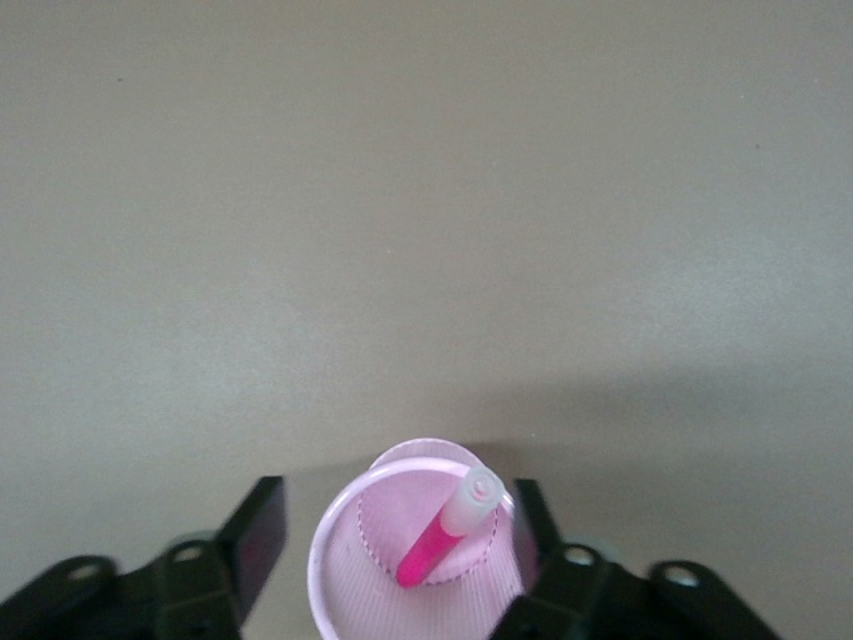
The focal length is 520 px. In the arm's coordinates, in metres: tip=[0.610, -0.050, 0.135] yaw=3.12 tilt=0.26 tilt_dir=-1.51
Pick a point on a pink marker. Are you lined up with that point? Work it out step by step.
Pink marker: pixel (451, 532)
Spot straight below the gripper: (418, 475)
Error right in the picture ≈ 0.016 m
Error up in the picture ≈ -0.015 m
Picture right, in the arm's axes = (cos(yaw), sin(yaw)) = (cos(3.12), sin(3.12)) = (-1.000, 0.022)
Picture up, in the arm's axes = (-sin(yaw), cos(yaw)) = (-0.022, -1.000)
Move = error right × picture right + error up × picture up = 0.016 × (-1.000, 0.022) + (-0.015) × (-0.022, -1.000) = (-0.016, 0.015) m
New position = tip + move = (0.610, -0.050) + (-0.016, 0.015) = (0.594, -0.035) m
Distance to move = √((-0.016)² + 0.015²) = 0.022 m
Lined up (within 0.02 m)? 0.022 ≥ 0.02, so no
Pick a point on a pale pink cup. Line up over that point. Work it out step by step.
Pale pink cup: pixel (341, 607)
Spot straight below the gripper: (418, 475)
Error right in the picture ≈ -0.030 m
Error up in the picture ≈ -0.047 m
Picture right, in the arm's axes = (cos(yaw), sin(yaw)) = (cos(3.12), sin(3.12)) = (-1.000, 0.022)
Picture up, in the arm's axes = (-sin(yaw), cos(yaw)) = (-0.022, -1.000)
Move = error right × picture right + error up × picture up = -0.030 × (-1.000, 0.022) + (-0.047) × (-0.022, -1.000) = (0.031, 0.046) m
New position = tip + move = (0.610, -0.050) + (0.031, 0.046) = (0.641, -0.004) m
Distance to move = √(0.031² + 0.046²) = 0.055 m
Lined up before the move (within 0.02 m)? 0.055 ≥ 0.02, so no
